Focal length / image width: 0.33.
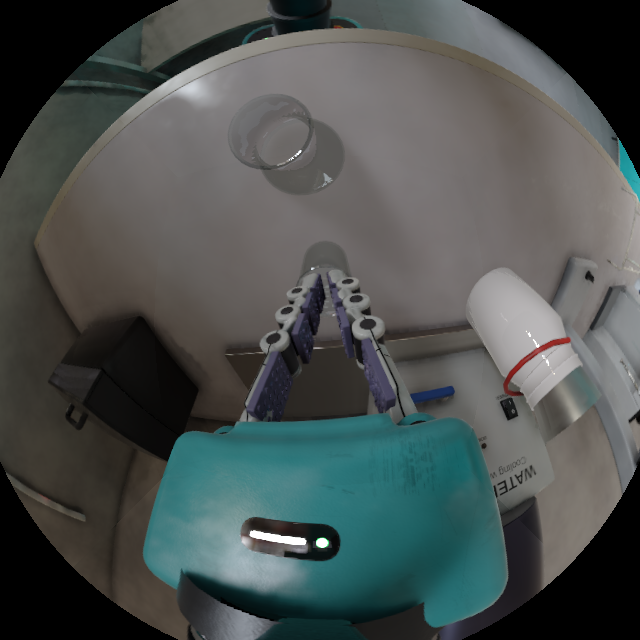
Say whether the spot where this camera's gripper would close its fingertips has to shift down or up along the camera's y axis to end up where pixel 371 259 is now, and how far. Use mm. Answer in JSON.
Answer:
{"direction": "up", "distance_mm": 54}

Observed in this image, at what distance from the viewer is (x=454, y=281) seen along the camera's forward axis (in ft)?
0.816

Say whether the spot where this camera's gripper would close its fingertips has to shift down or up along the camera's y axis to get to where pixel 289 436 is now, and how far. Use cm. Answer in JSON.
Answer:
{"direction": "down", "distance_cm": 4.6}

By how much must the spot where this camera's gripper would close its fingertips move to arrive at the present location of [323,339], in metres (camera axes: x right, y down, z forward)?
(0.001, 0.047, 0.171)

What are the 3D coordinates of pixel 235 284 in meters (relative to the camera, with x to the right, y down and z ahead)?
(-0.111, -0.047, 0.259)

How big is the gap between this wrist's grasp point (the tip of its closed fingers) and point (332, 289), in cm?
1.9

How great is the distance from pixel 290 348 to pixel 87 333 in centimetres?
59.8

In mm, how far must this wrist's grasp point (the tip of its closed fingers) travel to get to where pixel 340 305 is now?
32

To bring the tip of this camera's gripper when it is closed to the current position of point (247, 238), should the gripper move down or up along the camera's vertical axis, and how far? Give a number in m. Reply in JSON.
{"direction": "up", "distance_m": 0.076}

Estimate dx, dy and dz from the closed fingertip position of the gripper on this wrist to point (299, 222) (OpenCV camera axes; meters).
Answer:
(-0.026, -0.088, 0.061)

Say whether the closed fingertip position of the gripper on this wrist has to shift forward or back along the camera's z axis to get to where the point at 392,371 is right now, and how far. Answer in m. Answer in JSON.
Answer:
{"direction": "back", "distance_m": 0.074}

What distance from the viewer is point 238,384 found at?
0.411 m

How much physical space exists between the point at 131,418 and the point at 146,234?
29.1cm

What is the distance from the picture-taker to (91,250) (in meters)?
0.199

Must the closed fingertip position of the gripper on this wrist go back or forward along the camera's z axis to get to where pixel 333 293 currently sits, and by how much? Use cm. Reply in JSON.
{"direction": "back", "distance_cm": 2.3}

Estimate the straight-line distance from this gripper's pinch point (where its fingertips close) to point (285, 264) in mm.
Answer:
114

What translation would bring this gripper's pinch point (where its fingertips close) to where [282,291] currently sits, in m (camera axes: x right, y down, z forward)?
(-0.052, -0.019, 0.117)

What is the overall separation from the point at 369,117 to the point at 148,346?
47.0 cm

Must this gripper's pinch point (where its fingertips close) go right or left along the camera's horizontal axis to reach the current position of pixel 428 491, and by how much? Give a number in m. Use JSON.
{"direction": "right", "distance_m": 0.016}

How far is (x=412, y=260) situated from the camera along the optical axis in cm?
23.4
